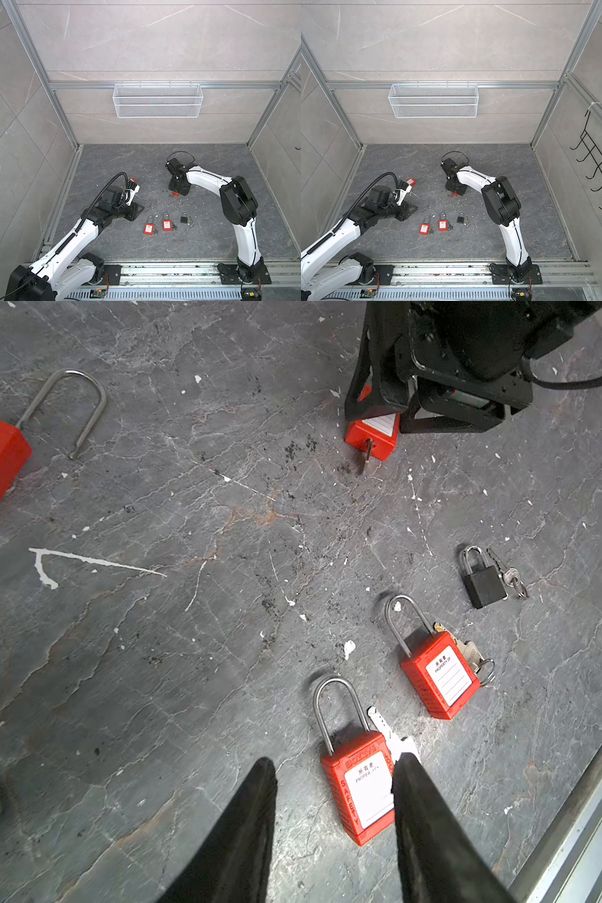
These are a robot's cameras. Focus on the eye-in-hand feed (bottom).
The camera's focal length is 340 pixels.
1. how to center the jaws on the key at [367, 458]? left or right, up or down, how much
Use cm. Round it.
right 3 centimeters; up 5 centimeters
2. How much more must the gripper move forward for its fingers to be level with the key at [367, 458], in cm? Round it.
approx. 24 centimeters
